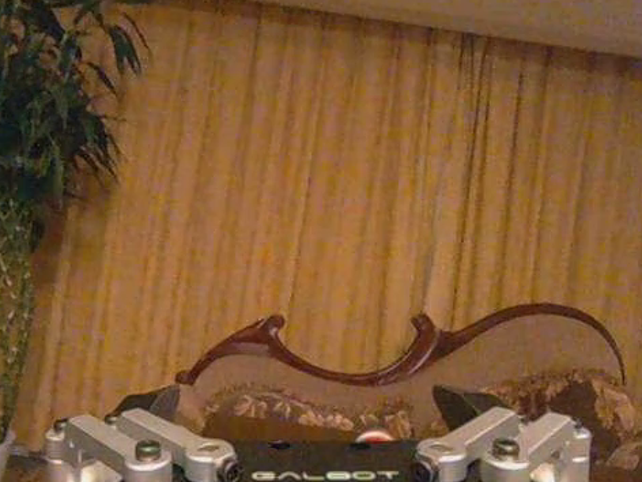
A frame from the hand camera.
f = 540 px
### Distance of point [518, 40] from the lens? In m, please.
2.747 m

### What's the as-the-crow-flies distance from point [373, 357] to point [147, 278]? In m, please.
1.144 m

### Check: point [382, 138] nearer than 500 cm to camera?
Yep

